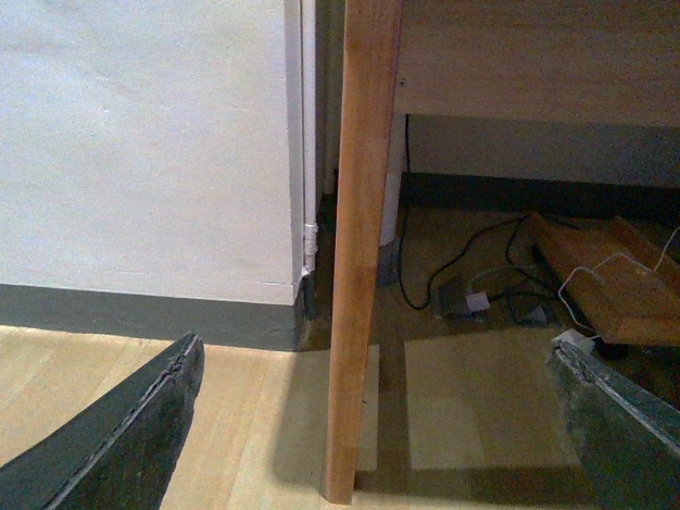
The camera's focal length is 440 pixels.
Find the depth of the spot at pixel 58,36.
About 0.593 metres.

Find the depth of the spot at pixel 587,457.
About 0.088 metres.

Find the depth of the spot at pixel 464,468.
About 0.655 metres.

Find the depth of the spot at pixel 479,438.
About 0.701 metres.

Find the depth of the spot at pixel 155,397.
About 0.079 metres.

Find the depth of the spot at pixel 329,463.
About 0.549 metres.

